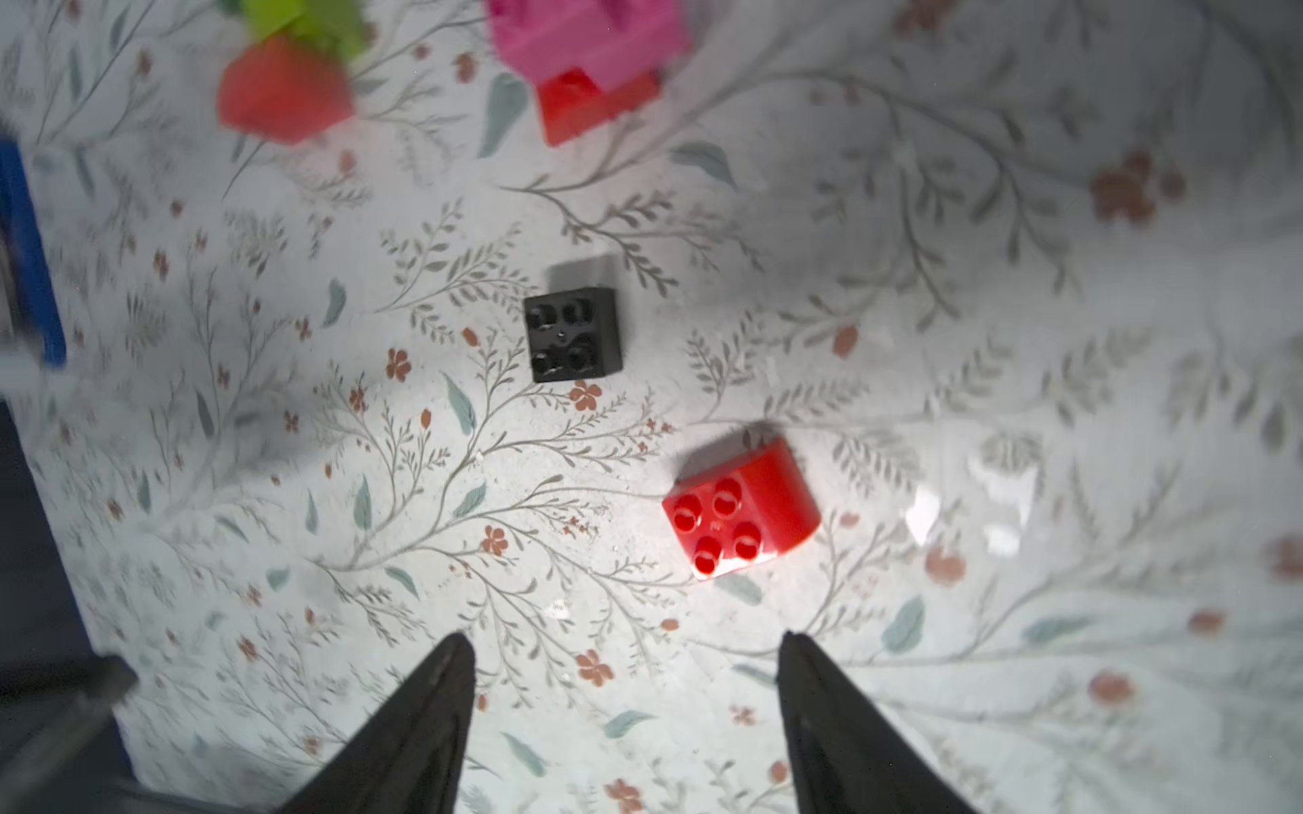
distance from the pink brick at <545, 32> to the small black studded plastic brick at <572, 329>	8.6 centimeters
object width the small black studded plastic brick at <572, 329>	3.6 centimeters
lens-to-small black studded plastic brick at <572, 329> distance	17.6 centimeters
